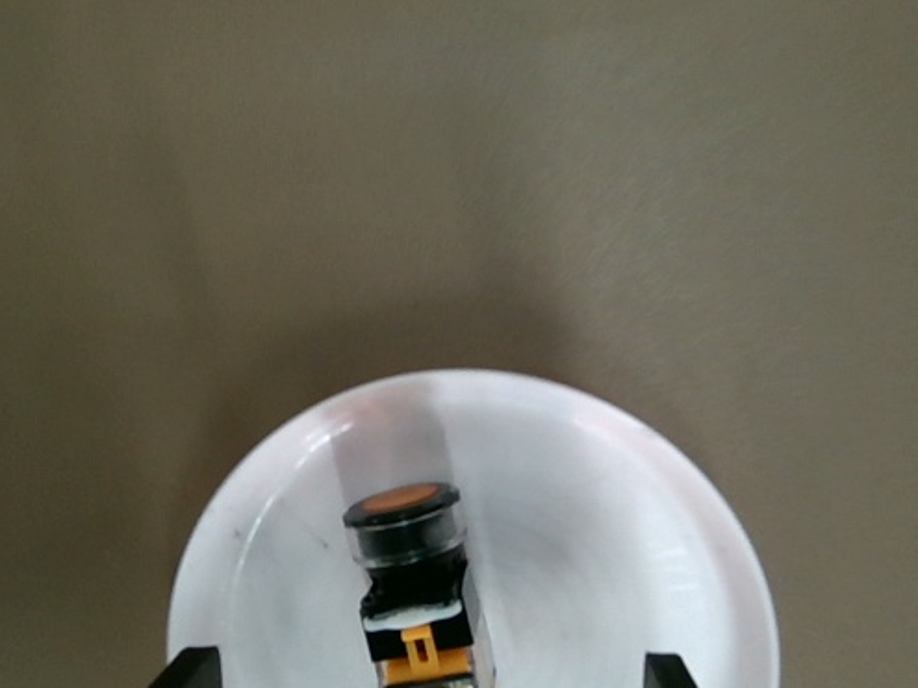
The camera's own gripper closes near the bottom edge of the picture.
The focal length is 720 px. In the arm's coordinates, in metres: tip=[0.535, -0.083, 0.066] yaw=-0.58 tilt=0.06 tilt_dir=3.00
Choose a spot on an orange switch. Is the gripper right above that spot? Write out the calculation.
Orange switch: at (412, 601)
Spot straight below the gripper: (448, 629)
Error right in the picture ≈ -0.009 m
Error up in the picture ≈ 0.008 m
Picture right, in the arm's axes = (cos(yaw), sin(yaw)) = (cos(-0.58), sin(-0.58)) = (0.836, -0.548)
Picture up, in the arm's axes = (-sin(yaw), cos(yaw)) = (0.548, 0.836)
Move = error right * picture right + error up * picture up = -0.009 * (0.836, -0.548) + 0.008 * (0.548, 0.836) = (-0.003, 0.012) m
Target = tip + move = (0.535, -0.083) + (-0.003, 0.012) = (0.532, -0.071) m
Length of the move = sqrt((-0.003)^2 + 0.012^2) = 0.012 m
Lined up (within 0.02 m)? 0.012 < 0.02, so yes
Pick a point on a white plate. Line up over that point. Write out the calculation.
White plate: at (631, 555)
Spot straight below the gripper: (448, 629)
Error right in the picture ≈ 0.053 m
Error up in the picture ≈ 0.006 m
Picture right, in the arm's axes = (cos(yaw), sin(yaw)) = (cos(-0.58), sin(-0.58)) = (0.836, -0.548)
Picture up, in the arm's axes = (-sin(yaw), cos(yaw)) = (0.548, 0.836)
Move = error right * picture right + error up * picture up = 0.053 * (0.836, -0.548) + 0.006 * (0.548, 0.836) = (0.048, -0.024) m
Target = tip + move = (0.535, -0.083) + (0.048, -0.024) = (0.583, -0.107) m
Length of the move = sqrt(0.048^2 + (-0.024)^2) = 0.054 m
Lined up before the move (within 0.02 m)? 0.054 >= 0.02, so no
